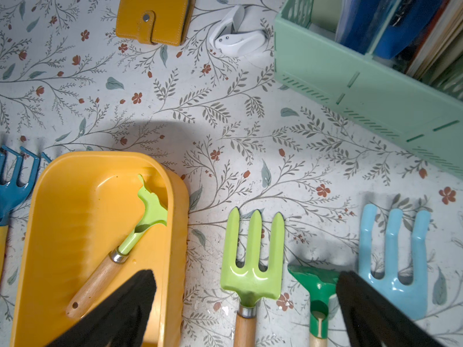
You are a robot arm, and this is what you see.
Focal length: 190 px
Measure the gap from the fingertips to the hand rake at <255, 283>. Looks like 15.1 cm.
